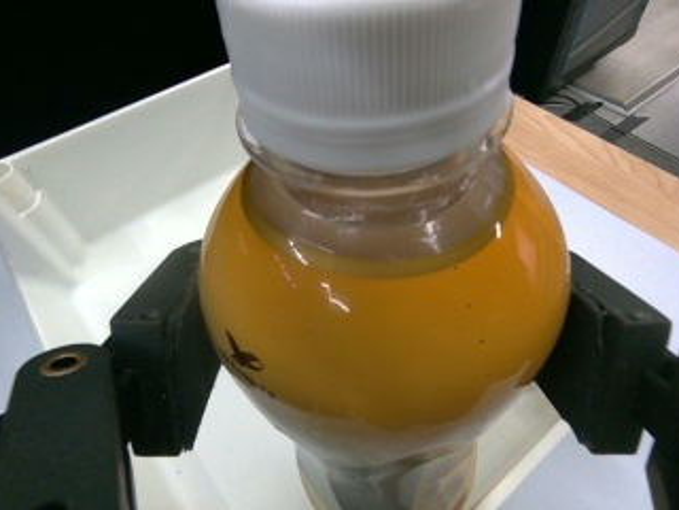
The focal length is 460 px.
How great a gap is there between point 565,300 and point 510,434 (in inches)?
7.12

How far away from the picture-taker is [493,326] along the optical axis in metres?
0.06

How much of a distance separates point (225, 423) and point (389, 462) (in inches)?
7.33

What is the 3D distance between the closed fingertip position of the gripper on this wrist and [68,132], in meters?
0.25

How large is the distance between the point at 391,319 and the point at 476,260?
1.5cm

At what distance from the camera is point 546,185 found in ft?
1.13

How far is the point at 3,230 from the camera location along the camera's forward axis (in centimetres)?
25.7

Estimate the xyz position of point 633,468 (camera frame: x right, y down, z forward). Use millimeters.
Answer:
(142, 103, 220)

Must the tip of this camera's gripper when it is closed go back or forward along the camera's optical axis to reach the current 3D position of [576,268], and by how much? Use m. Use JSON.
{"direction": "back", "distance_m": 0.026}

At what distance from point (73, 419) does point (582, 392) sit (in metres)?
0.08

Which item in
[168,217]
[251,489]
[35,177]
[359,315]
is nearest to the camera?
[359,315]

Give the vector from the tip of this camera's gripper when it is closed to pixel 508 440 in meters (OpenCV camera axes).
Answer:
(0.074, 0.085, 0.114)

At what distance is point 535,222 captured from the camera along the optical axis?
70 millimetres

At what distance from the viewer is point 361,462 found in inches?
3.07

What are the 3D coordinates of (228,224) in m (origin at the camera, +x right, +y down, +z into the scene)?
(-0.017, -0.005, 0.073)

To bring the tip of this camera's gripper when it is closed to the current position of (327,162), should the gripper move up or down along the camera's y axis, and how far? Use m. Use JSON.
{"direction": "up", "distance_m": 0.017}

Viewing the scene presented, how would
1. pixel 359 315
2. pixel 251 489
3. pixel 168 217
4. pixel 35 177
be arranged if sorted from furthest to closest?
pixel 168 217 > pixel 35 177 > pixel 251 489 > pixel 359 315

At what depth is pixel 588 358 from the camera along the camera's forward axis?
0.247ft

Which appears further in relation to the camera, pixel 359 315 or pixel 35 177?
pixel 35 177

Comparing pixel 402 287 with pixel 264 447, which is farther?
pixel 264 447

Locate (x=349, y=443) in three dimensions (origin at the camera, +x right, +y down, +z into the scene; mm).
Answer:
(1, 29, 70)

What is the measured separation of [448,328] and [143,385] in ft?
0.15

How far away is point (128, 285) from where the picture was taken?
303 millimetres

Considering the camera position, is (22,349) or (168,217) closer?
(22,349)

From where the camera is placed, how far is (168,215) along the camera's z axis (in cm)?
33.7

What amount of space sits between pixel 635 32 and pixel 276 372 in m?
2.10

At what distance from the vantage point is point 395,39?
4.5cm
